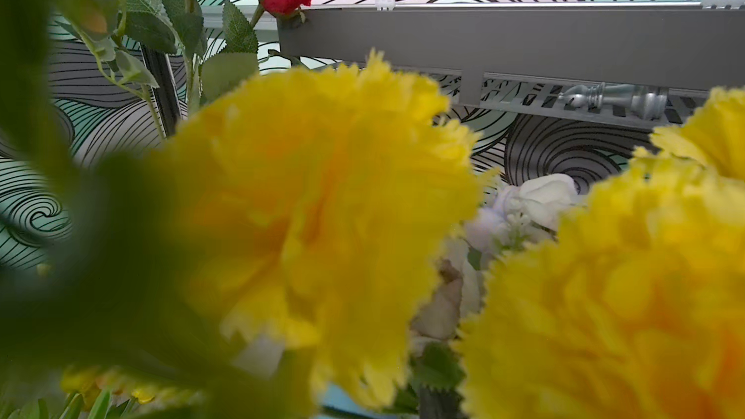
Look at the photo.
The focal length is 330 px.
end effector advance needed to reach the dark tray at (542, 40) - 173 mm
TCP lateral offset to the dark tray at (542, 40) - right by 116 mm
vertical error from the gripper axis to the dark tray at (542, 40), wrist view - up by 78 mm
